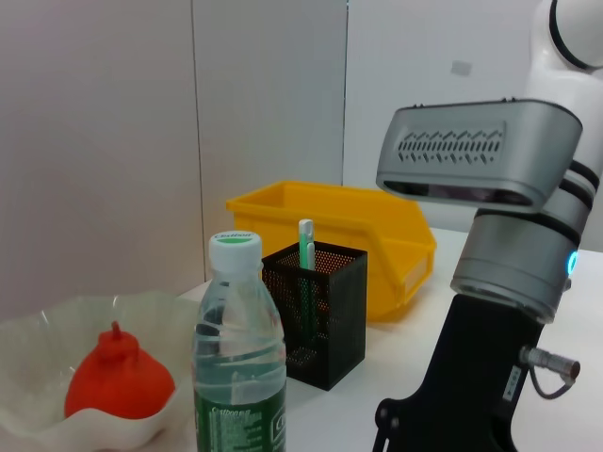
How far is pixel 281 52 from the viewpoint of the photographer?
0.829m

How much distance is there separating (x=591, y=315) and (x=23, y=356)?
23.12 inches

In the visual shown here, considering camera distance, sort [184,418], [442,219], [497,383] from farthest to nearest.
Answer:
[442,219] > [184,418] > [497,383]

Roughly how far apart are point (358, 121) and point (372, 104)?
0.135ft

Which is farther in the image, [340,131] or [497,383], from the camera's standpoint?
[340,131]

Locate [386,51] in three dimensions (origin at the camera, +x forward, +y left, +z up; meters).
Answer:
(0.973, -0.154, 0.299)

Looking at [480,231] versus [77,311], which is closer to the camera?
[480,231]

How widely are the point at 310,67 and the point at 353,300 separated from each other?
50.5 cm

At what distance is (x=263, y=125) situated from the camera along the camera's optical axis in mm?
816

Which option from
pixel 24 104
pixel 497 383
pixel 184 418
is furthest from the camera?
pixel 24 104

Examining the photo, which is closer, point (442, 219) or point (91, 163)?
point (91, 163)

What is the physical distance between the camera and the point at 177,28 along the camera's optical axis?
64.2 cm

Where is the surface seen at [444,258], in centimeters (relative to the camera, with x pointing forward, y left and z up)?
(83.8, -21.7, -4.4)

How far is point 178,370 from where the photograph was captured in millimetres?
532

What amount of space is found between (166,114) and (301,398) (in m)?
0.347

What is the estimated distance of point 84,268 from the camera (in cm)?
57.8

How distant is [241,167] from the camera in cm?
78.5

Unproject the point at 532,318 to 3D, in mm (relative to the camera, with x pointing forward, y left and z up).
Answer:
(301, -124, -47)

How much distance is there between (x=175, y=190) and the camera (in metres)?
0.677

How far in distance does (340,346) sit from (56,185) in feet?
0.981

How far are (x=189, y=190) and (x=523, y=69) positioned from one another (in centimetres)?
54.7

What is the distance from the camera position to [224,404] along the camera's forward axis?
0.344m

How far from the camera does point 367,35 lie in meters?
0.979
